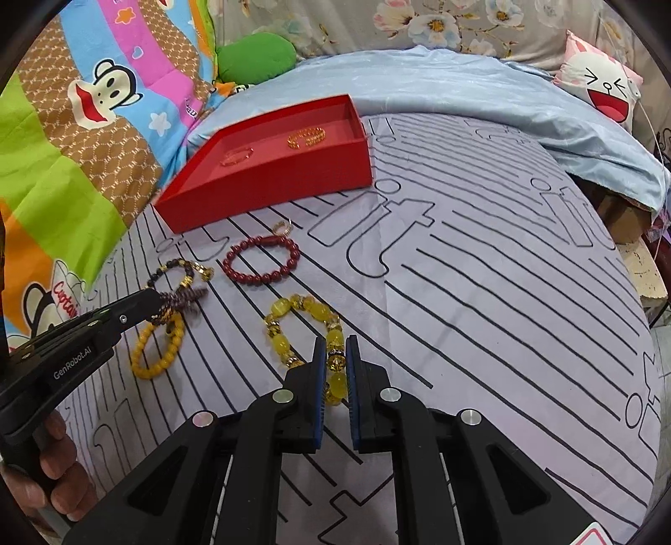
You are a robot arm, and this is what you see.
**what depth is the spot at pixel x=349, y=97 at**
about 13 in

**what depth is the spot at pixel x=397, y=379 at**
about 5 in

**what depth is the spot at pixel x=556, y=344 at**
about 5 in

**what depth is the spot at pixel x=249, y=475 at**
about 2 in

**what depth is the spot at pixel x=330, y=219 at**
about 9 in

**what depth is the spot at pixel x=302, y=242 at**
about 8 in

